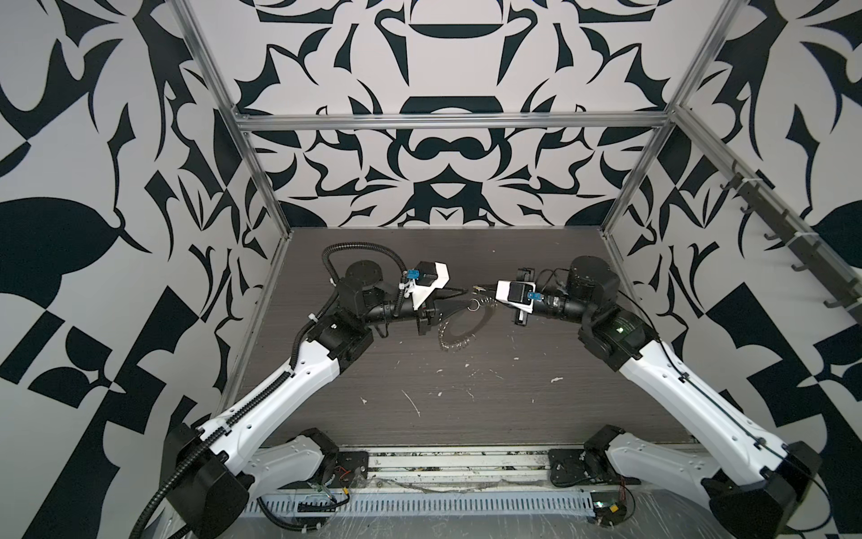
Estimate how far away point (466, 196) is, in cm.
116.1
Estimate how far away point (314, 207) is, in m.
1.20
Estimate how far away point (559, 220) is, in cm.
126.2
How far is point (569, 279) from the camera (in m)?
0.54
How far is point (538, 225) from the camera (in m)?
1.27
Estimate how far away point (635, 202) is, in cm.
112.8
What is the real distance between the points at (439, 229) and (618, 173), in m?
0.61
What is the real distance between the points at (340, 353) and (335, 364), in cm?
2.1
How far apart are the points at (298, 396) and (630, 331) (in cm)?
49.3
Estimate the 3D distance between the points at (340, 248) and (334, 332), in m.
0.15
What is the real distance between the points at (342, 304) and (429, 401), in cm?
43.8
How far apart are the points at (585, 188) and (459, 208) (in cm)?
42.9
